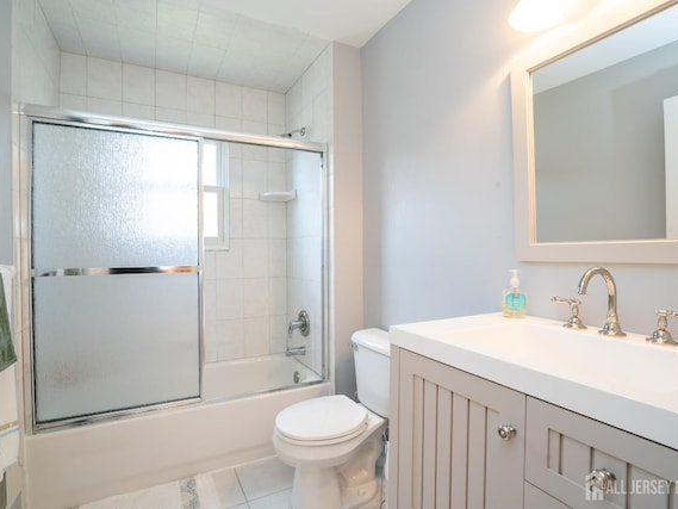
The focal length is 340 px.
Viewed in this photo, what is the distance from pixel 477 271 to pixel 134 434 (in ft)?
5.73

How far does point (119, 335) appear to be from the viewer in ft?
5.31

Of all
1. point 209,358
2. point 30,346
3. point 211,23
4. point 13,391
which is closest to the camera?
point 13,391

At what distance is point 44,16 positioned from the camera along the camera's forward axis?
1.77 meters

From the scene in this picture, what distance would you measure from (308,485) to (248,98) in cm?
262

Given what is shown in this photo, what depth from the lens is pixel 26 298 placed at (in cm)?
143

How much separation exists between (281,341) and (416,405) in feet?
6.37

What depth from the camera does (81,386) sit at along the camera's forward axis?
1.55m

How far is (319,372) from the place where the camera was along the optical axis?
2172 mm

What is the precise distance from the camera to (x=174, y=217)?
1.72m

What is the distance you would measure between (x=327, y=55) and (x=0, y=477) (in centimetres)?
242

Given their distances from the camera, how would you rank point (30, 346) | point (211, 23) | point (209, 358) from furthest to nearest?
point (209, 358)
point (211, 23)
point (30, 346)

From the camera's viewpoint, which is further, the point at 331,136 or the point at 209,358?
the point at 209,358

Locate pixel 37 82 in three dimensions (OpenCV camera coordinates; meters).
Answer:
(-1.50, -0.85, 1.65)

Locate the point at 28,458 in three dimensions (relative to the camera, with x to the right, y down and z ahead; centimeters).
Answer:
(-133, 87, 142)

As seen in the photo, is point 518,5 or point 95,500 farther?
point 95,500

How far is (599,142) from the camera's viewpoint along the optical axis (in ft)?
3.47

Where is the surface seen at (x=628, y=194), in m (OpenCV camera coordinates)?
(0.82, -0.17, 0.99)

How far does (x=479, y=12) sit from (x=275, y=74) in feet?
5.13

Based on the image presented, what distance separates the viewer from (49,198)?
1478mm

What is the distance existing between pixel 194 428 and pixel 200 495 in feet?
0.97

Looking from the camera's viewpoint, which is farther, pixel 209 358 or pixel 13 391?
pixel 209 358

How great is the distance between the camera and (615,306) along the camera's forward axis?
3.13 feet
